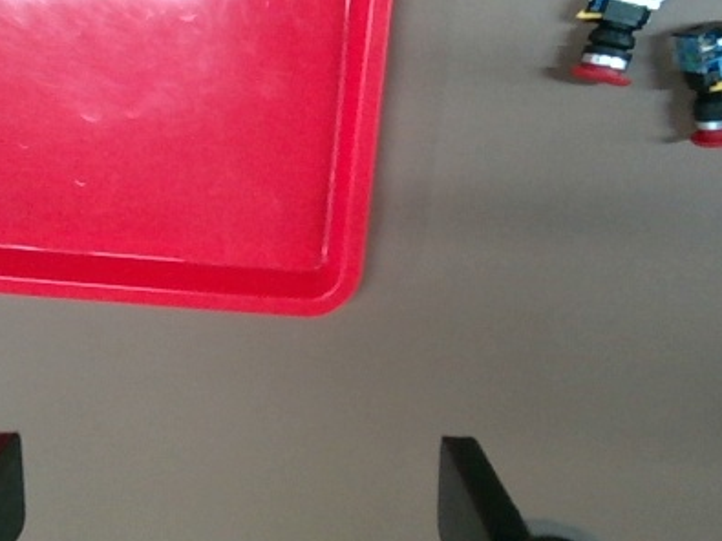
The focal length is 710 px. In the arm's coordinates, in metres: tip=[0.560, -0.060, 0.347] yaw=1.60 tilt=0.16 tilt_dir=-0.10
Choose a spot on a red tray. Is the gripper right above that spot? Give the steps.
Red tray: pixel (130, 94)
Going straight down, the gripper lands at: (271, 176)
Error right in the image ≈ -0.096 m
Error up in the image ≈ 0.060 m
Image right, in the arm's axes = (cos(yaw), sin(yaw)) = (cos(1.60), sin(1.60)) = (-0.029, 1.000)
Image up, in the arm's axes = (-sin(yaw), cos(yaw)) = (-1.000, -0.029)
Move = error right · image right + error up · image up = -0.096 · (-0.029, 1.000) + 0.060 · (-1.000, -0.029) = (-0.057, -0.098) m
Goal = tip + move = (0.560, -0.060) + (-0.057, -0.098) = (0.503, -0.158) m
Length of the move = √((-0.057)² + (-0.098)²) = 0.113 m
Lined up (within 0.02 m)? 0.113 ≥ 0.02, so no
